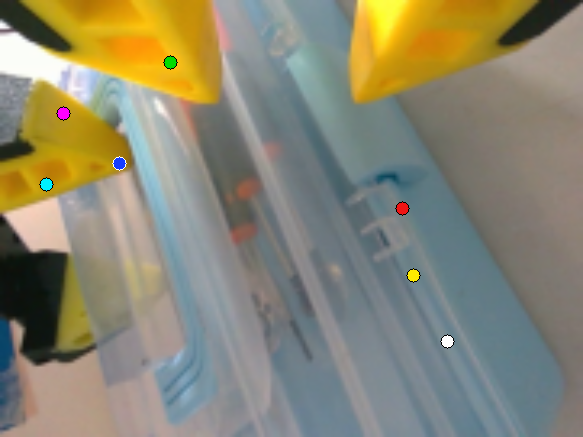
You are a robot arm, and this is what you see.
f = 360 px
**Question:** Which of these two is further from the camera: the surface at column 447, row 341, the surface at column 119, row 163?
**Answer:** the surface at column 119, row 163

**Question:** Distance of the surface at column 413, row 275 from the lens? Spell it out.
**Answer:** four inches

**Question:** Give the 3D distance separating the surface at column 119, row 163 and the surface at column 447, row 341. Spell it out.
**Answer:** five inches

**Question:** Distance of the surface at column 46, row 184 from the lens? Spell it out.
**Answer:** five inches

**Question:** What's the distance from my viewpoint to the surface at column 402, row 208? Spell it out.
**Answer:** four inches

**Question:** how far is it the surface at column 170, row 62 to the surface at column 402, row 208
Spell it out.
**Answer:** three inches

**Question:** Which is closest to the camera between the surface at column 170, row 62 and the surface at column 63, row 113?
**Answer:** the surface at column 170, row 62

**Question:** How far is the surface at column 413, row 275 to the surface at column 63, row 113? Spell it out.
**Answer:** five inches

